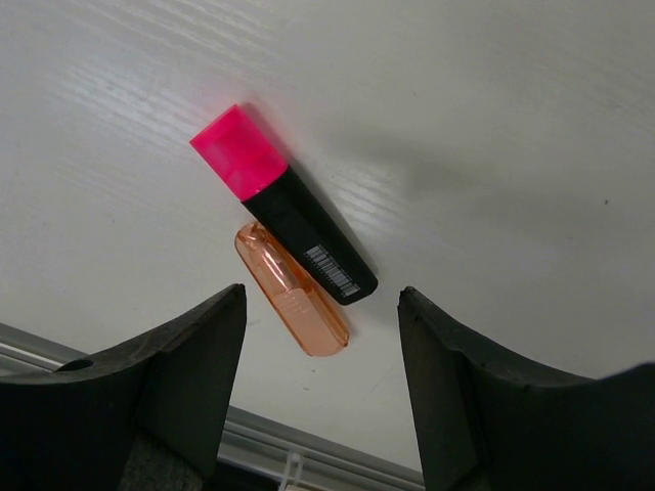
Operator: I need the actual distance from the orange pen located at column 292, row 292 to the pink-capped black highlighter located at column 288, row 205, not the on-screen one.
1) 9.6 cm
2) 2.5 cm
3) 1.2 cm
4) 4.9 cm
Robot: 4
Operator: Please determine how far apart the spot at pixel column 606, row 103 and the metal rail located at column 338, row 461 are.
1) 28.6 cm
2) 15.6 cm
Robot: 1
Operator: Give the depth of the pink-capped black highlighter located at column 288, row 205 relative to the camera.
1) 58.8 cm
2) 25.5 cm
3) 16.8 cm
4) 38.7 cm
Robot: 3
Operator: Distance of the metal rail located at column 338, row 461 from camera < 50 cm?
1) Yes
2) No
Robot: 1
